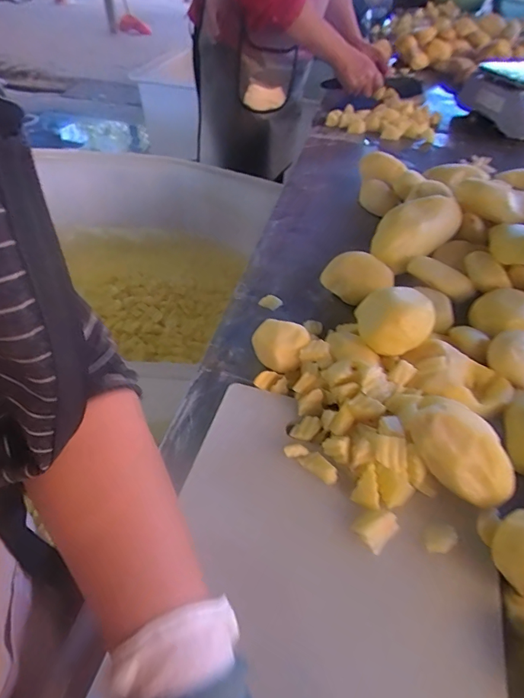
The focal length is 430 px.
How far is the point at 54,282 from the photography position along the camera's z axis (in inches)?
6.65

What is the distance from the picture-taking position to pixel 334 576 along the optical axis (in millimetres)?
319

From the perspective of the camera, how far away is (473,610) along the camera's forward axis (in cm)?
30.4

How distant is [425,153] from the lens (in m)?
0.87

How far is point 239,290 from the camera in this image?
0.57 metres

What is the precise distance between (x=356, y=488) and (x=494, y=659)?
0.453 ft

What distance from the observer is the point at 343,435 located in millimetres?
388

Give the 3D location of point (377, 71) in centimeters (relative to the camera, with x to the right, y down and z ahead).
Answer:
(28.4, -68.1, 105.7)

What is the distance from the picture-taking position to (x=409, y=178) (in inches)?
26.33

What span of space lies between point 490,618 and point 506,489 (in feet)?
0.31

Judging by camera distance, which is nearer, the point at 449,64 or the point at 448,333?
the point at 448,333

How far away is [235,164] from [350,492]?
1073mm

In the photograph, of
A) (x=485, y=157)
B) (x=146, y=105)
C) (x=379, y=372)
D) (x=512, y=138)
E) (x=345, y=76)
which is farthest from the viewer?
(x=146, y=105)

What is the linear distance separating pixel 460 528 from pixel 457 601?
54 mm

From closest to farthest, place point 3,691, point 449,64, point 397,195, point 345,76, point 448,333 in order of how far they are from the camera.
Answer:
point 3,691 → point 448,333 → point 397,195 → point 345,76 → point 449,64

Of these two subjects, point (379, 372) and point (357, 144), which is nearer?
point (379, 372)

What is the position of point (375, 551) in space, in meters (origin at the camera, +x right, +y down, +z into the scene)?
(0.087, 0.155, 0.331)

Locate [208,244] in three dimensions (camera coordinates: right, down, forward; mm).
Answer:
(-150, -293, 1206)

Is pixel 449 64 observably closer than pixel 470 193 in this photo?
No

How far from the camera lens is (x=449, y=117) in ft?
3.48

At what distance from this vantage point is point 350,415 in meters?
0.39

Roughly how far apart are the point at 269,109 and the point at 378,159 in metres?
0.50

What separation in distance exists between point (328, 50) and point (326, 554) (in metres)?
1.14
